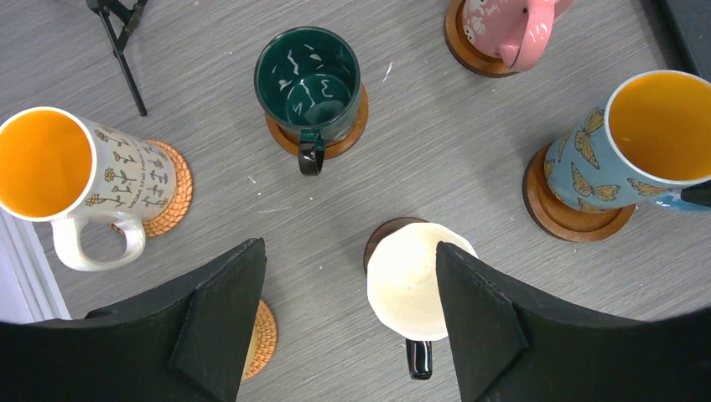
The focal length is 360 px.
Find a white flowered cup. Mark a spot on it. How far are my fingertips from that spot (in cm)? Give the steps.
Where the fingertips would meet: pixel (349, 246), depth ≈ 14.9 cm
White flowered cup: pixel (95, 188), depth ≈ 27.1 cm
Forward = object depth - fingertip depth = 27.1 - 14.9 = 12.2 cm
Right of the fingertips ≈ -19.4 cm
Down from the fingertips ≈ -2.9 cm
Total distance = √(forward² + right² + down²) = √(12.2² + (-19.4)² + (-2.9)²) = 23.1 cm
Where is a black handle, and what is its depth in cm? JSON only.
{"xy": [418, 347], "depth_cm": 26.6}
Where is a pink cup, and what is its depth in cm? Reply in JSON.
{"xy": [507, 25], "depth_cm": 31.3}
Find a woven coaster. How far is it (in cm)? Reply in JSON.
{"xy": [265, 322], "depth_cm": 37.1}
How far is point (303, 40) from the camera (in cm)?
31.5
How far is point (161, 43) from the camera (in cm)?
40.6
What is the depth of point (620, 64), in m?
0.38
